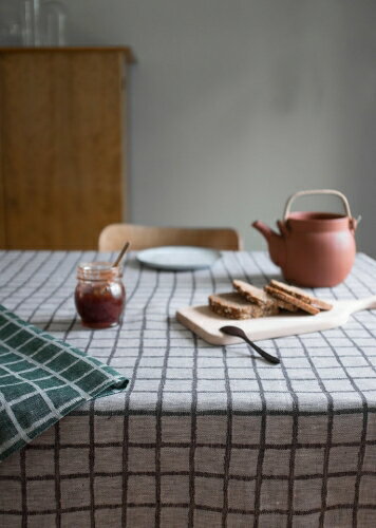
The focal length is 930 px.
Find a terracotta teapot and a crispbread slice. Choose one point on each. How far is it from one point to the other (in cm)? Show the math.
Terracotta teapot: at (313, 244), depth ≈ 174.1 cm
Crispbread slice: at (238, 306), depth ≈ 150.3 cm
Gap across the image ≈ 18.7 cm
Depth gap = 174.1 - 150.3 = 23.8 cm
Distance = √(gap across the image² + depth gap²) = √(18.7² + 23.8²) = 30.3 cm
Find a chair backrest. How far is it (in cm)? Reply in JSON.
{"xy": [166, 237], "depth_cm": 248.1}
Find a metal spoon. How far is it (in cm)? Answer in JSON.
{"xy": [244, 336], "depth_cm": 139.8}
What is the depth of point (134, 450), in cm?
120.7
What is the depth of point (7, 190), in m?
3.32
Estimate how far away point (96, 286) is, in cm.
149.3
